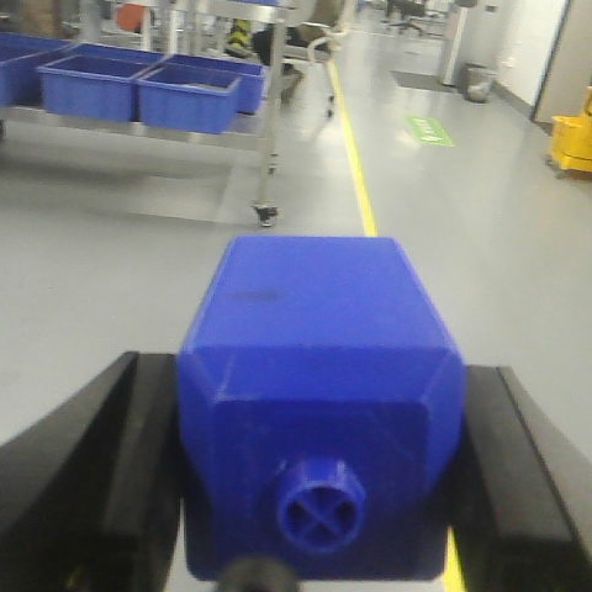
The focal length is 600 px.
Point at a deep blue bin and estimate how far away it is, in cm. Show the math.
Position in the image: (321, 370)
Edge pixels: (180, 408), (460, 408)
Size in pixels = 460 - 180 = 280 px
True size ≈ 4.3 cm
Depth = focal length × true size / size in pixels = 600 × 4.3 / 280 = 9.2 cm
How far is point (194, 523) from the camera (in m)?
0.10
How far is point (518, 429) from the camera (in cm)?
9.2
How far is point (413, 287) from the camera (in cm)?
11.1
